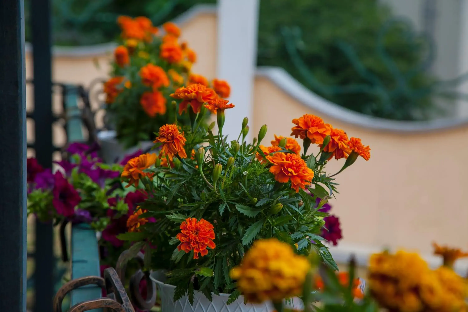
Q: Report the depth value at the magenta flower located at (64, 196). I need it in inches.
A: 50.9 inches
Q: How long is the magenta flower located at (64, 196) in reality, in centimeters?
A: 7.6 centimeters
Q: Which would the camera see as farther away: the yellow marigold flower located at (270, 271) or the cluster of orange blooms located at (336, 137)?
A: the cluster of orange blooms
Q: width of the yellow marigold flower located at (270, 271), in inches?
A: 2.6 inches
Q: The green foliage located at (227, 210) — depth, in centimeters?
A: 97.5 centimeters
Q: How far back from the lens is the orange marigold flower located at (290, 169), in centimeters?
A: 90.4 centimeters
